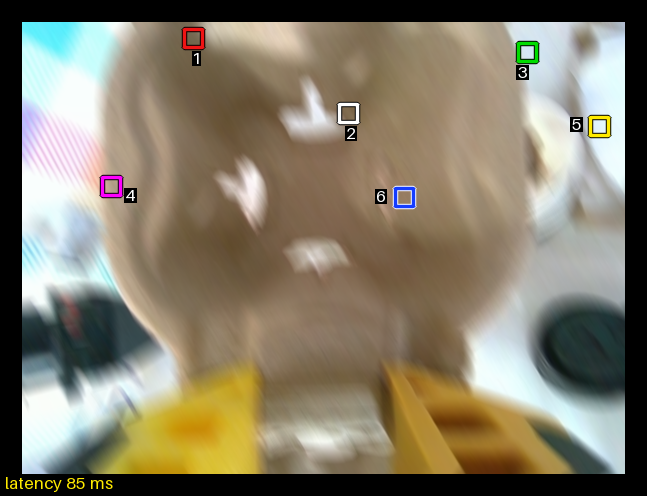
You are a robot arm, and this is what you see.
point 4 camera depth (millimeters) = 89
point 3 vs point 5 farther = point 3
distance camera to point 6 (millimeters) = 117
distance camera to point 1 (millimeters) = 98
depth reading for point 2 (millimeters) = 125
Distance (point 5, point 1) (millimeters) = 456
